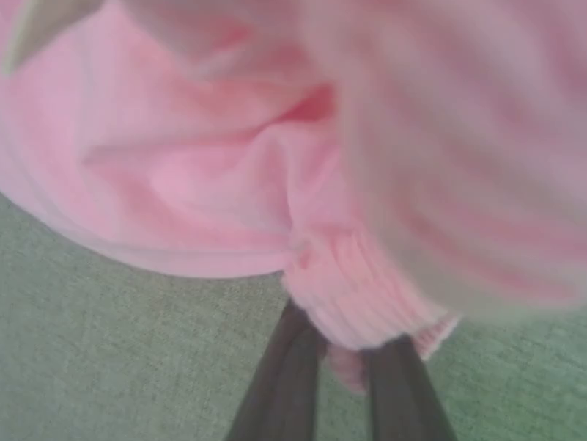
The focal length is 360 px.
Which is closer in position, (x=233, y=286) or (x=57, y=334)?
(x=233, y=286)

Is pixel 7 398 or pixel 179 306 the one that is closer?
pixel 179 306

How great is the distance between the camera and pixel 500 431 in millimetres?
80

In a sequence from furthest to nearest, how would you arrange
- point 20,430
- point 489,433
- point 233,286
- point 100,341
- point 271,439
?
point 20,430 → point 100,341 → point 233,286 → point 489,433 → point 271,439

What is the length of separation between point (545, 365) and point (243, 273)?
0.260ft

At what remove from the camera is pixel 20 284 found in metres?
0.15

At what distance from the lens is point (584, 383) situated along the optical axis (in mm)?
74

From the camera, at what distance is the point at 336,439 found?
96 millimetres

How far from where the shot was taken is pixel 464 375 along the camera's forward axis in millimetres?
84

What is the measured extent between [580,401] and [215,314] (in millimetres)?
96

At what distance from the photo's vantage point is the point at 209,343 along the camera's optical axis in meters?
0.11

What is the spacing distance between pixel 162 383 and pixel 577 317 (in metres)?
0.12

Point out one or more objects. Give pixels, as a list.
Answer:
- waistband [364,295]

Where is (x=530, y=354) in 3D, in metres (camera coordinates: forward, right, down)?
(0.078, 0.054, 0.031)

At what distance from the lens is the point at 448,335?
0.09 meters

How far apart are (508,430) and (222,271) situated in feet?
0.28

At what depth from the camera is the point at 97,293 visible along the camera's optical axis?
0.13 meters

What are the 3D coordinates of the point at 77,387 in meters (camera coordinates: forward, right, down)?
(0.137, -0.079, 0.061)
